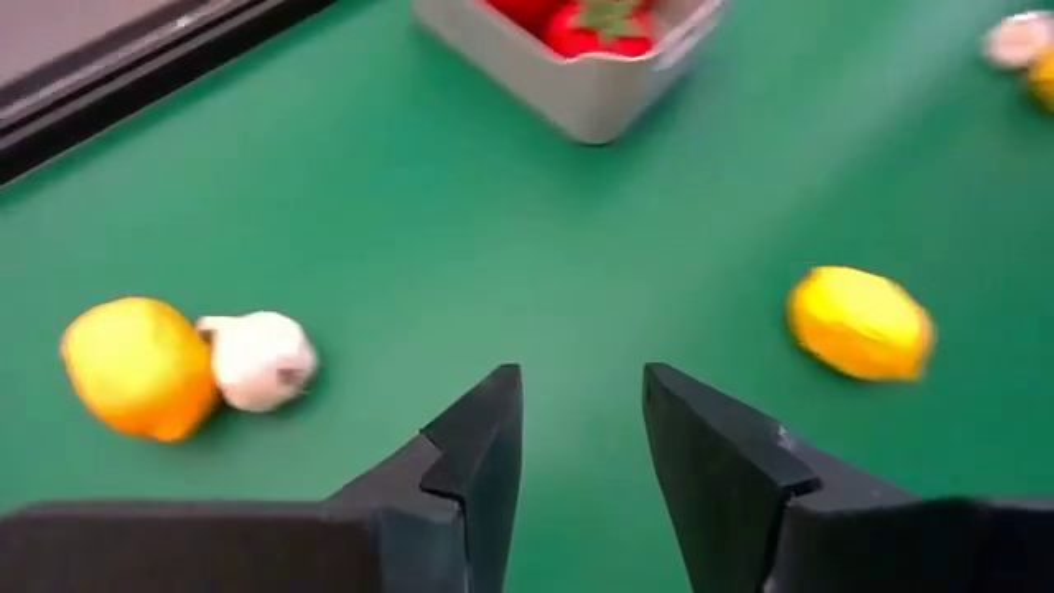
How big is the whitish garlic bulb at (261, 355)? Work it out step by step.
Actual span: about 4.6 cm
Opposite edges: (247, 314), (279, 404)
Span in the image = sqrt((279 - 247)^2 + (404 - 314)^2) = 96 px
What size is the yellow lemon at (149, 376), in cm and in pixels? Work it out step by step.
Actual span: about 7.0 cm
Opposite edges: (86, 313), (198, 425)
Span in the image = sqrt((198 - 86)^2 + (425 - 313)^2) = 158 px
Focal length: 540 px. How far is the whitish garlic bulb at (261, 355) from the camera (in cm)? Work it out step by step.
Distance = focal length * actual span / span in the image = 540 * 4.6 / 96 = 25.9 cm
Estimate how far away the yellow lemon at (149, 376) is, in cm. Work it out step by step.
Distance = focal length * actual span / span in the image = 540 * 7.0 / 158 = 23.9 cm
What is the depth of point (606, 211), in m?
0.327
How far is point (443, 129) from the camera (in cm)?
33.8
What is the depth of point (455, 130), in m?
0.338
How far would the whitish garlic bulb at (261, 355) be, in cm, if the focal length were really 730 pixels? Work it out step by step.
Distance = focal length * actual span / span in the image = 730 * 4.6 / 96 = 35.0 cm
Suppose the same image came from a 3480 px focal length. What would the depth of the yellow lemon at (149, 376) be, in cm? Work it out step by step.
Distance = focal length * actual span / span in the image = 3480 * 7.0 / 158 = 154.2 cm
